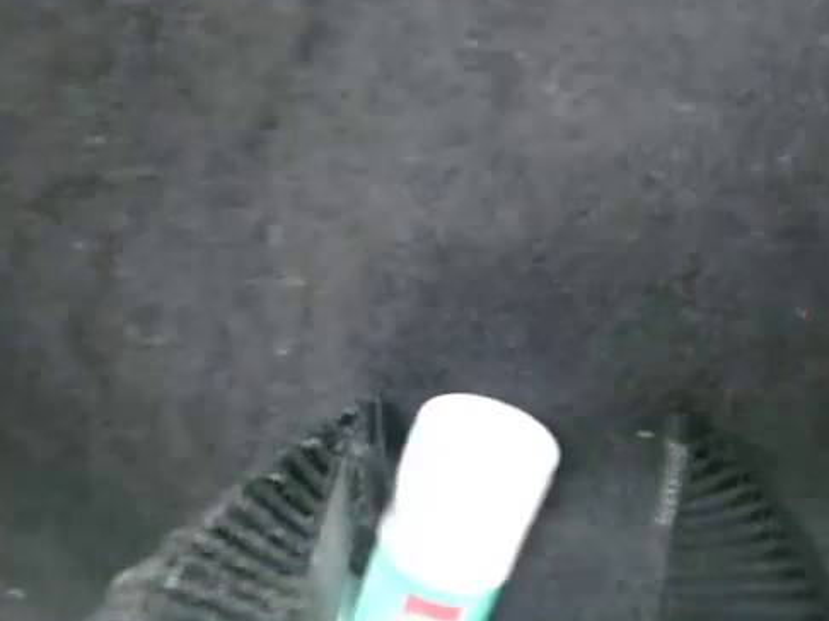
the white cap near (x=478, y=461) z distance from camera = 11.5 cm
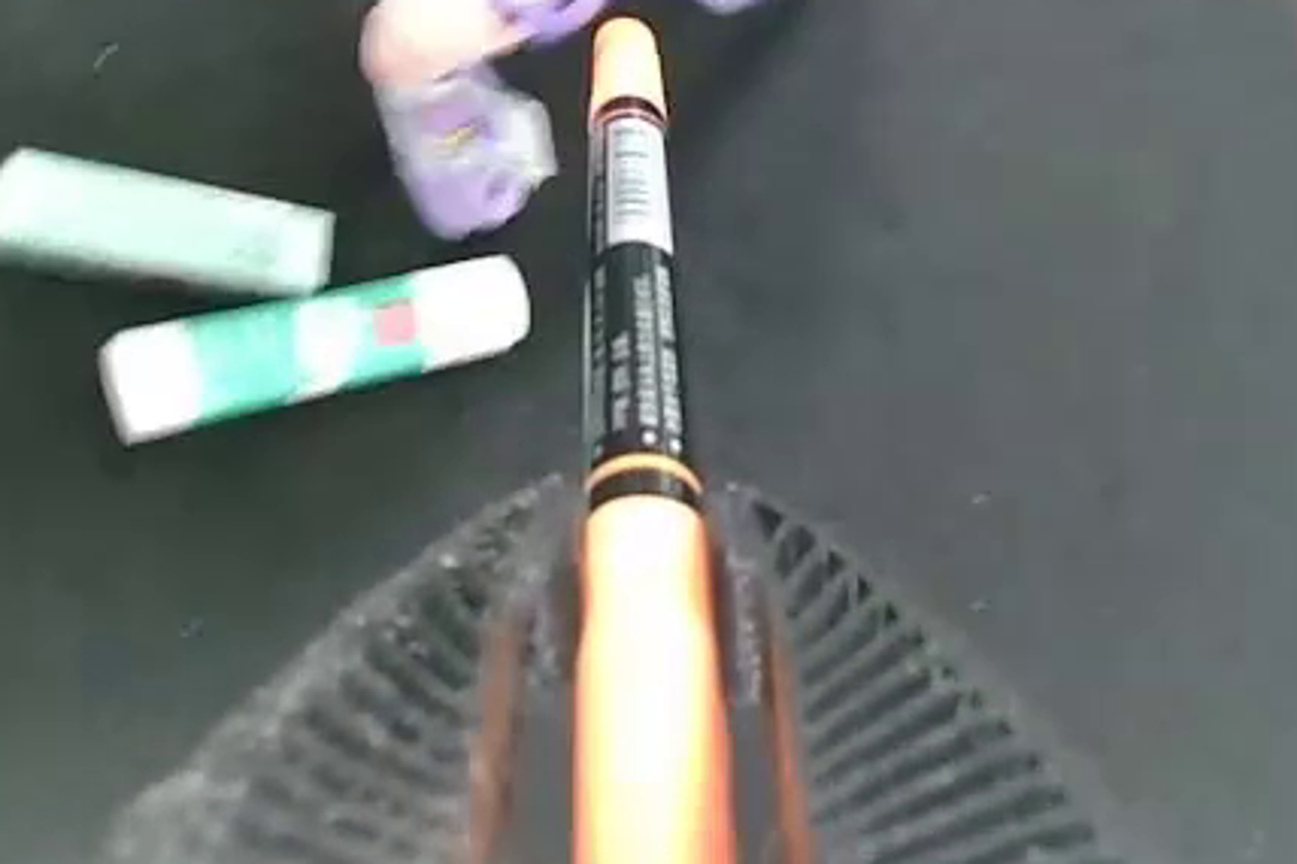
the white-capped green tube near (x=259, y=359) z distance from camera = 27.9 cm
